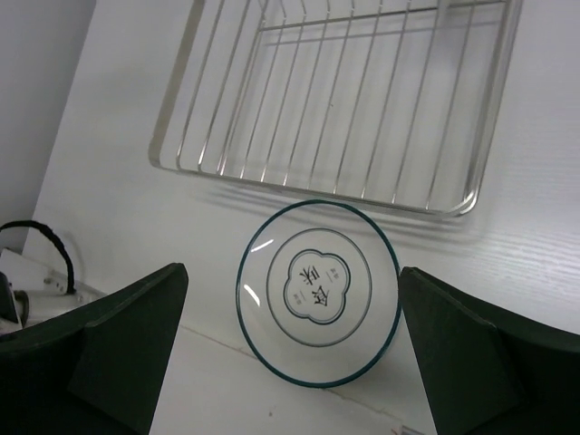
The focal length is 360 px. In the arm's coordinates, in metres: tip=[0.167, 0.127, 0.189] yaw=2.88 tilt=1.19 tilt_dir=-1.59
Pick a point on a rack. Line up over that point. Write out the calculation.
Rack: pixel (361, 103)
Going straight down, the gripper lands at: (407, 296)
Error right in the picture ≈ -0.029 m
Error up in the picture ≈ 0.199 m
Picture right, in the arm's axes = (cos(yaw), sin(yaw)) = (cos(2.88), sin(2.88)) = (-0.966, 0.259)
Picture up, in the arm's axes = (-sin(yaw), cos(yaw)) = (-0.259, -0.966)
Move = error right × picture right + error up × picture up = -0.029 × (-0.966, 0.259) + 0.199 × (-0.259, -0.966) = (-0.024, -0.200) m
Goal = tip + move = (0.167, 0.127) + (-0.024, -0.200) = (0.143, -0.073) m
Distance to move = √((-0.024)² + (-0.200)²) = 0.201 m
Lined up to begin with (within 0.02 m)? 0.201 ≥ 0.02, so no
